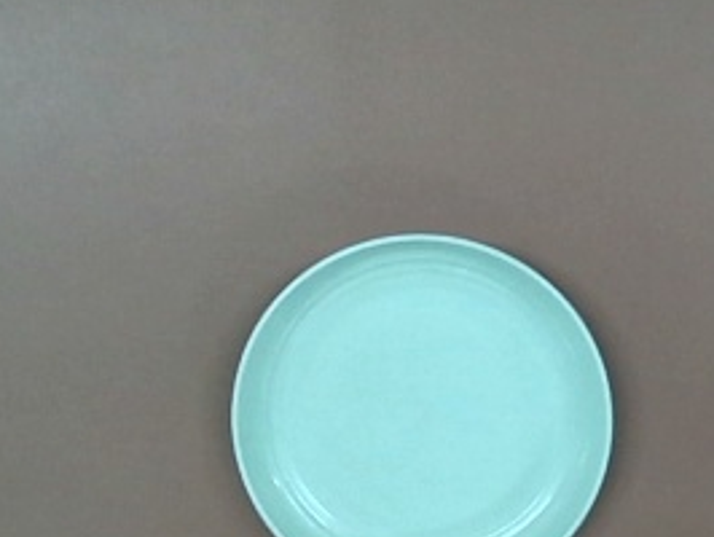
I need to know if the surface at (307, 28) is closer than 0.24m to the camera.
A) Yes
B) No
B) No
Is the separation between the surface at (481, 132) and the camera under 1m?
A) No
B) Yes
B) Yes
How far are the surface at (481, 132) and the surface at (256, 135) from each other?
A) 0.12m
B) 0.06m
A) 0.12m
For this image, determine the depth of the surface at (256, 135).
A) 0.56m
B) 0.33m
A) 0.56m
